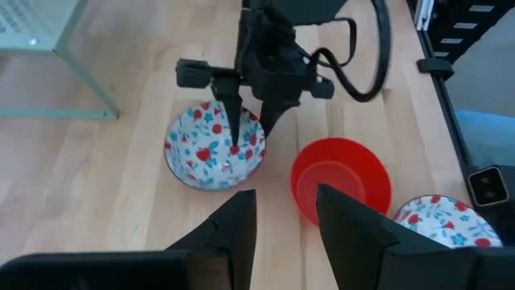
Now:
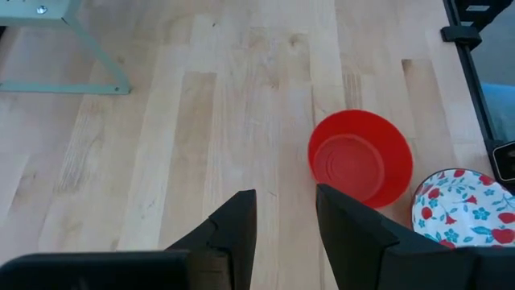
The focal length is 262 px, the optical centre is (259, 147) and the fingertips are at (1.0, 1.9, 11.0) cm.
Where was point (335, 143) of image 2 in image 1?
[318, 169]
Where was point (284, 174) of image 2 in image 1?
[268, 200]
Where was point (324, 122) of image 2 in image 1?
[307, 149]
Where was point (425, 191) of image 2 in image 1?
[404, 217]
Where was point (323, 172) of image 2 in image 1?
[306, 197]
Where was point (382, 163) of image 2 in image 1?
[363, 188]
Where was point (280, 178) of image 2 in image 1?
[263, 204]
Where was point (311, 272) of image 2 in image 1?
out of view
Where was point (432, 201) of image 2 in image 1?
[412, 226]
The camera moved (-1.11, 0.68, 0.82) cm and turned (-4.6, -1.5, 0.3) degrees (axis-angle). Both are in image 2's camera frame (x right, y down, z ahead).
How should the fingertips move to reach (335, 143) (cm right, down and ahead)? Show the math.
In image 1: (318, 169)
Lens distortion: small
Corrected for the turn = (318, 169) rotated by (4.6, 1.5, -0.3) degrees = (325, 148)
Parallax in x = 325 - 335 = -10 px
Pixels from centre = 325 - 259 = 66 px
Depth = (focal length * move right - pixels from centre * move ahead) / parallax = (262 * (-1.11) - 66 * 0.82) / (-10) = (-290.82 - 54.12) / (-10) = -344.94 / (-10) = 34.5 cm
Right of the camera = (x - centre x) * depth / focal length = (335 - 259) * 34.5 / 262 = 10.0 cm
Down from the camera = (y - centre y) * depth / focal length = (143 - 147) * 34.5 / 262 = -0.5 cm
From the fingertips = (right, down, depth) - fingertips = (10.0, -0.5, 34.5) - (1.0, 1.9, 11.0) = (9.0, -2.4, 23.5) cm
Would the fingertips close on that exact spot? no
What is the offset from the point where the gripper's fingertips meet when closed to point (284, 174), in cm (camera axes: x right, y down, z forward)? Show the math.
In image 1: (268, 200)
Lens distortion: small
Corrected for the turn = (268, 200) rotated by (4.6, 1.5, -0.3) degrees = (275, 178)
Parallax in x = 275 - 284 = -9 px, too small to triangulate
Estimated depth ≈ 33.1 cm
Right of the camera = (x - centre x) * depth / focal length = (284 - 259) * 33.1 / 262 = 3.2 cm
Down from the camera = (y - centre y) * depth / focal length = (174 - 147) * 33.1 / 262 = 3.4 cm
From the fingertips = (right, down, depth) - fingertips = (3.2, 3.4, 33.1) - (1.0, 1.9, 11.0) = (2.2, 1.5, 22.1) cm
Would the fingertips close on that exact spot? no
